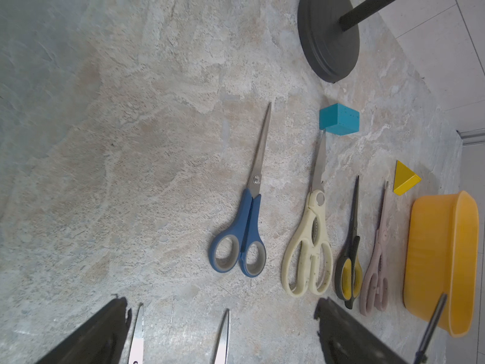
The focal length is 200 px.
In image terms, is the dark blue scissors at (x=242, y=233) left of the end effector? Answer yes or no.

no

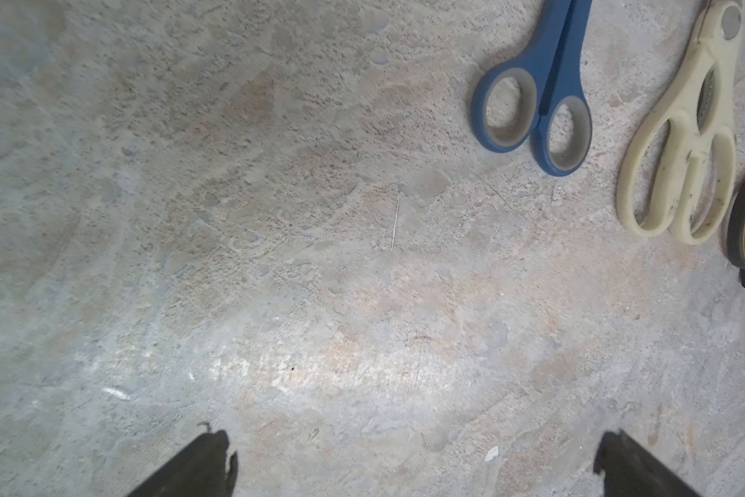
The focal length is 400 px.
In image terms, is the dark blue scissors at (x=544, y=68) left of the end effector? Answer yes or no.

no

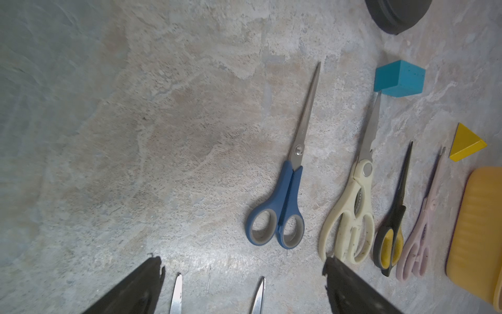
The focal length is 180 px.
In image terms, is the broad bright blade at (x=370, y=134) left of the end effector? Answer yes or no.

no

